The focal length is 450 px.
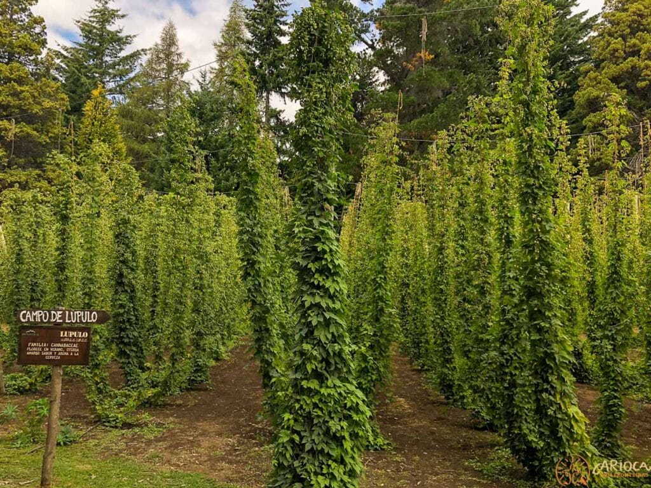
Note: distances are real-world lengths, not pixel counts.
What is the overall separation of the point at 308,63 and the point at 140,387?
7.09 m

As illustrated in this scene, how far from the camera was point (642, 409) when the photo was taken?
880cm

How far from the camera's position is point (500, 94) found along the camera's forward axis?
6711mm

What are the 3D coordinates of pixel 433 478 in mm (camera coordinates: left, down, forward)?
(-1369, 2959, 5707)

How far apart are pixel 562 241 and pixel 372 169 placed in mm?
5212

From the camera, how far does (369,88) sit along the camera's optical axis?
91.7 feet

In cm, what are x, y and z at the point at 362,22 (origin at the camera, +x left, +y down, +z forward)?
(-238, -1418, 2891)

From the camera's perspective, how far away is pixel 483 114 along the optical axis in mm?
6973

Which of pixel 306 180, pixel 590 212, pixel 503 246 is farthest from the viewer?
pixel 590 212

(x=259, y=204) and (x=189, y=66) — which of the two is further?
(x=189, y=66)

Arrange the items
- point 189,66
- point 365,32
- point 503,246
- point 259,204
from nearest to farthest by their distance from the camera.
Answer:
point 503,246, point 259,204, point 365,32, point 189,66

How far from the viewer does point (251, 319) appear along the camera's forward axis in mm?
7215

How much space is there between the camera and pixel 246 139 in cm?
732

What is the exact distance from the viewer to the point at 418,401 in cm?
927

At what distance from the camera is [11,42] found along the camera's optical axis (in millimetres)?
23969

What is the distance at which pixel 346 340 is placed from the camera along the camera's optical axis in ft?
15.9

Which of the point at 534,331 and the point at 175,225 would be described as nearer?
the point at 534,331

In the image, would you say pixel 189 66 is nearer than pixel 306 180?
No

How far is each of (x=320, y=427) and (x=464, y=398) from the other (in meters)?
4.66

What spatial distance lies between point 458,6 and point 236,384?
75.6ft

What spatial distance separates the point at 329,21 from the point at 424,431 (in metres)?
6.39

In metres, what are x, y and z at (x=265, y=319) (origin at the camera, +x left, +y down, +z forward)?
(0.96, 1.21, 7.22)

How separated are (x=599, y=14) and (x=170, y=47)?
32.0 metres
